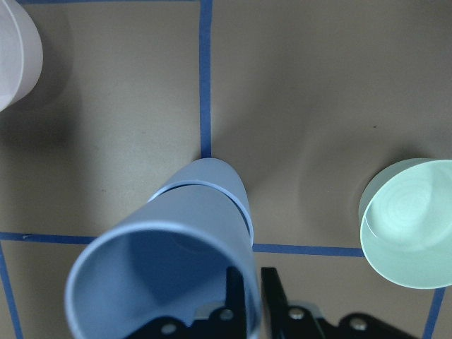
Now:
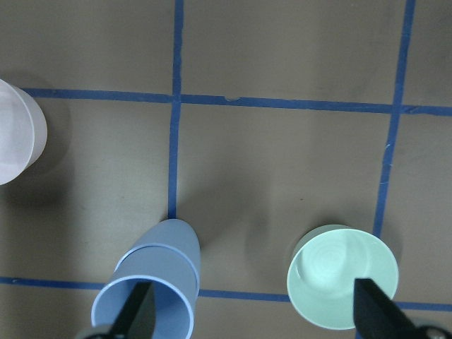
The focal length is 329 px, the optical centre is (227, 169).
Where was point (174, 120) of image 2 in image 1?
[204, 24]
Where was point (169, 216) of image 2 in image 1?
[202, 155]
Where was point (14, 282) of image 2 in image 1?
[24, 238]
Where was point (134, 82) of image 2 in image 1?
out of view
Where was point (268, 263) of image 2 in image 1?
[328, 209]
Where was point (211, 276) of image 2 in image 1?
[256, 227]
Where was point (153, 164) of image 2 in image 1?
[180, 88]
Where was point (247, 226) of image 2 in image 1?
[302, 164]
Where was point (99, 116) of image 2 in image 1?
[106, 25]
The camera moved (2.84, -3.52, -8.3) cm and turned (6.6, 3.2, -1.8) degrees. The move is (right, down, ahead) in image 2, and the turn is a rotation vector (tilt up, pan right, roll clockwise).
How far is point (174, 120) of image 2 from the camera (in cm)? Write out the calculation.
Match in image 1: (204, 24)
Lens distortion: small
Without the rotation = (204, 24) rotated by (-6.6, -3.2, 1.8) degrees = (191, 66)
Shift in y = 66 − 120 = -54 px
Pixels from centre = 66 − 169 = -103 px
Depth = (focal length × move down − pixels from centre × move ahead) / shift = (329 × (-3.52) − (-103) × (-8.3)) / (-54) = (-1158.08 − 854.9) / (-54) = -2012.98 / (-54) = 37.3 cm
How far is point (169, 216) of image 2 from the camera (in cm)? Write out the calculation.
Match in image 1: (202, 155)
Lens distortion: small
Without the rotation = (202, 155) rotated by (-6.6, -3.2, 1.8) degrees = (183, 192)
Shift in y = 192 − 216 = -24 px
Pixels from centre = 192 − 169 = 23 px
Depth = (focal length × move down − pixels from centre × move ahead) / shift = (329 × (-3.52) − 23 × (-8.3)) / (-24) = (-1158.08 − (-190.9)) / (-24) = -967.18 / (-24) = 40.3 cm
